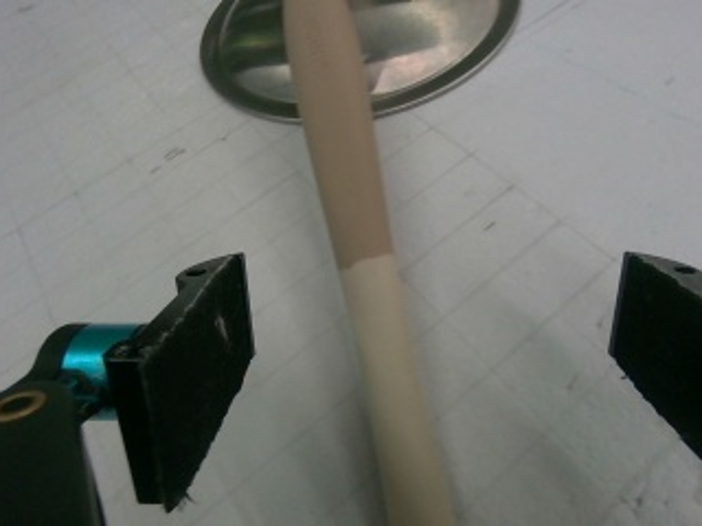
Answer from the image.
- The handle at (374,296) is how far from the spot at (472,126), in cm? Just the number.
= 7.9
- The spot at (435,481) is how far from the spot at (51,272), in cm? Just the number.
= 14.8
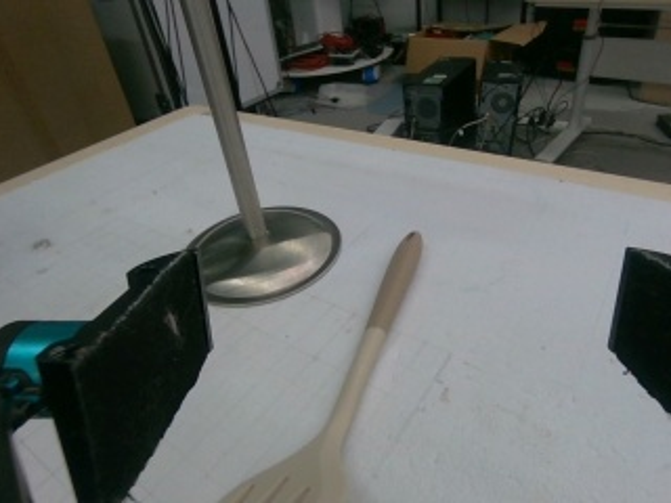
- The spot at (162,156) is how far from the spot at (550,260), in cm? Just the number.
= 51.9
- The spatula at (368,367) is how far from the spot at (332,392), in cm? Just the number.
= 2.7
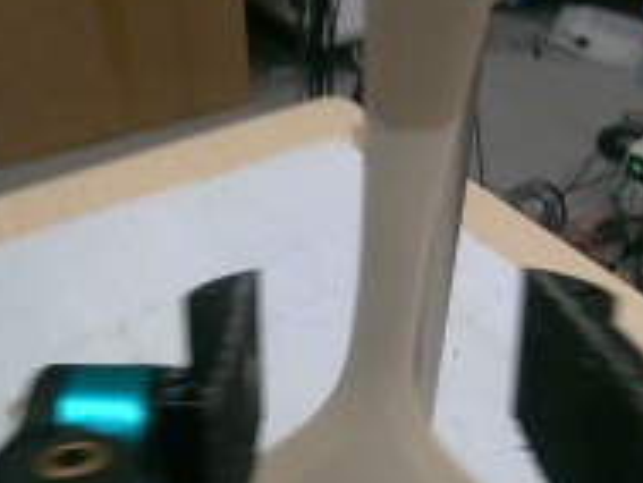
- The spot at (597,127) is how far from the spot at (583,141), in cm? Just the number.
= 9.2
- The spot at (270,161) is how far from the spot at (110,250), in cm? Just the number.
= 17.0
